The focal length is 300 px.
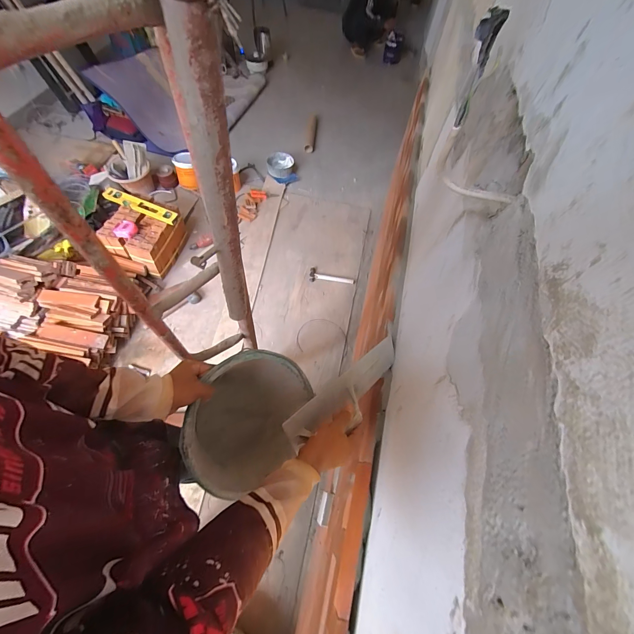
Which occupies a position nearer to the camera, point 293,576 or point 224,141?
point 224,141

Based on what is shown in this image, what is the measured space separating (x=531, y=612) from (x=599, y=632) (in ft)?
0.170

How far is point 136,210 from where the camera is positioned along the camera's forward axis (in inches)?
59.34

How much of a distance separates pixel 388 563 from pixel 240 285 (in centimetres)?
49.7

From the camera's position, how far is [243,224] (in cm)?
185.1

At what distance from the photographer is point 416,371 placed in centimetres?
51.6

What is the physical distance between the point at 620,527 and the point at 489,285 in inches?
9.43

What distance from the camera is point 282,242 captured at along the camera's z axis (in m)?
1.830

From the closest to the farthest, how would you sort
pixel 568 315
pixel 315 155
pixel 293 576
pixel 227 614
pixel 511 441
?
pixel 568 315 → pixel 511 441 → pixel 227 614 → pixel 293 576 → pixel 315 155

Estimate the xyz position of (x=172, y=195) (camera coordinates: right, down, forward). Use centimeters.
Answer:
(-93.9, -79.1, 192.3)

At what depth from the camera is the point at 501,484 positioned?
0.748 feet

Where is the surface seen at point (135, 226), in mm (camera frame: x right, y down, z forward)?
(-889, -443, 1450)

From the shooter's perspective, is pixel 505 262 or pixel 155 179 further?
pixel 155 179

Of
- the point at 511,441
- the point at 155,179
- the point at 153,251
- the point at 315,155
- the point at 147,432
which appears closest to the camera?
the point at 511,441

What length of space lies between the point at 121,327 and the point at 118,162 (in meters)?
1.084

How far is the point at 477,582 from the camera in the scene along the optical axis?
0.738ft

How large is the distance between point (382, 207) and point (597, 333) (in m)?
1.899

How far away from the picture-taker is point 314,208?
6.474ft

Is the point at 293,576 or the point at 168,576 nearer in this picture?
the point at 168,576

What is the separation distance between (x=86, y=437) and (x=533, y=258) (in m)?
0.501

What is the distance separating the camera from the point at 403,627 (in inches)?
12.82

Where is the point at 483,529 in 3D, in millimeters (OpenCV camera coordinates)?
(132, 168, 234)

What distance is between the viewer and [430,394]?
42.0 cm
